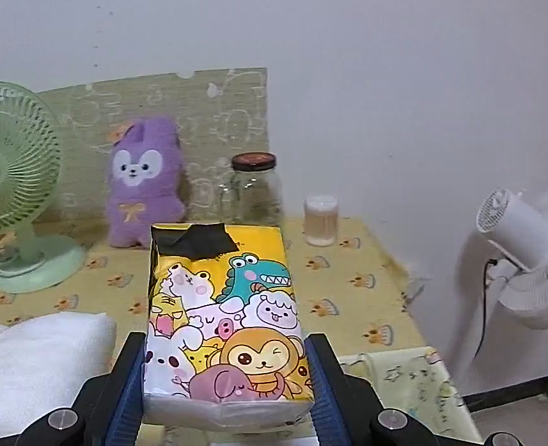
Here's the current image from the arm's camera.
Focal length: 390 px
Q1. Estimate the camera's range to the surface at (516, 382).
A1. 40.9in

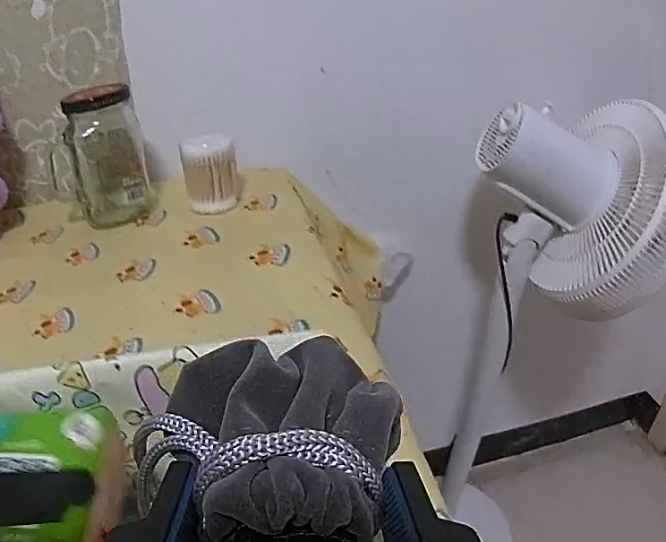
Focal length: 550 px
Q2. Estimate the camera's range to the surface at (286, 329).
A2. 14.8in

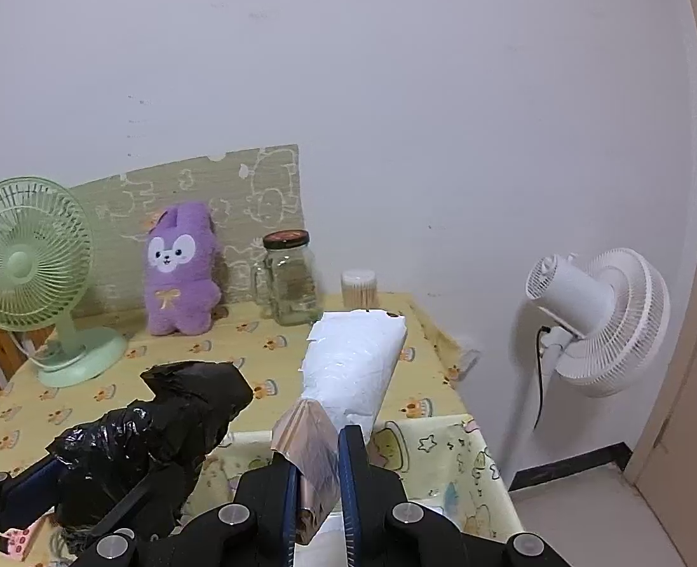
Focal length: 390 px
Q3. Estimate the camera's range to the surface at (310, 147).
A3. 25.1in

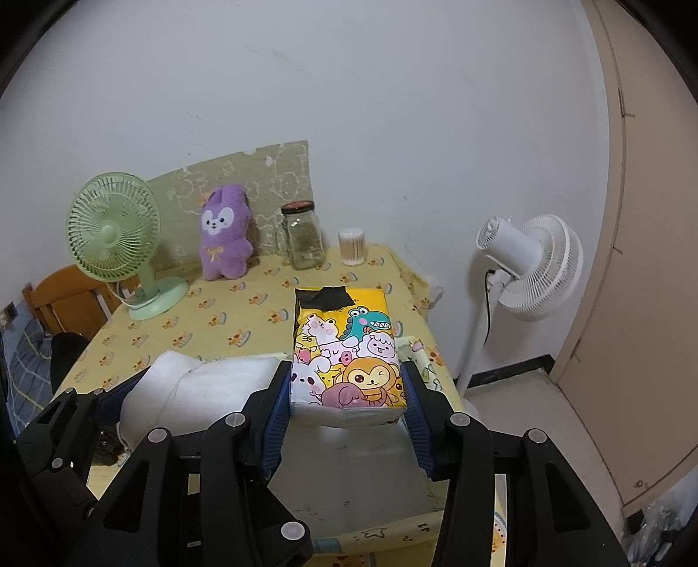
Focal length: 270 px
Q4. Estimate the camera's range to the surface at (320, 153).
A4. 21.8in

